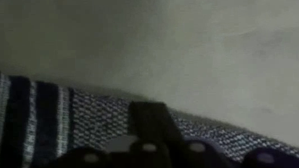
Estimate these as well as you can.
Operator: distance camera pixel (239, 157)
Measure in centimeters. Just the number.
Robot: 28.4
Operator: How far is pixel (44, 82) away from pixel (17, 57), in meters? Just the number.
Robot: 0.024
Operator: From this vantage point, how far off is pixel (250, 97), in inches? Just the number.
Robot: 11.8
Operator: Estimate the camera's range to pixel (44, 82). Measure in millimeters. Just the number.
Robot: 257
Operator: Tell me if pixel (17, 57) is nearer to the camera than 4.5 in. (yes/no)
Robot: no
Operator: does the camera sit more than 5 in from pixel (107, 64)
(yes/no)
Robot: yes
